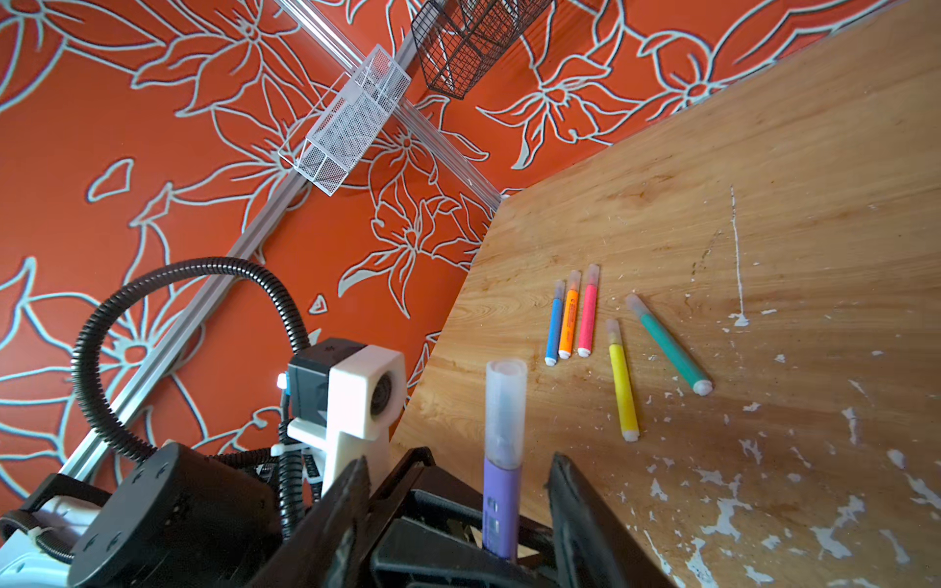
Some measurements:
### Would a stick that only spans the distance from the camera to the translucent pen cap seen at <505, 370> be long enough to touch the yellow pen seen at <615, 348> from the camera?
No.

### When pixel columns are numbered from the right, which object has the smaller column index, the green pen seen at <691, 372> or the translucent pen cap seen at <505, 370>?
The green pen.

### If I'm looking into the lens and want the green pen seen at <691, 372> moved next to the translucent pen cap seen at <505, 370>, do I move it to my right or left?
Right.

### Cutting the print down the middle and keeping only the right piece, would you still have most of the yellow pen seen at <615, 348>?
Yes.

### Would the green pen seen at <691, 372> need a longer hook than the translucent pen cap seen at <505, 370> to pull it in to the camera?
Yes.

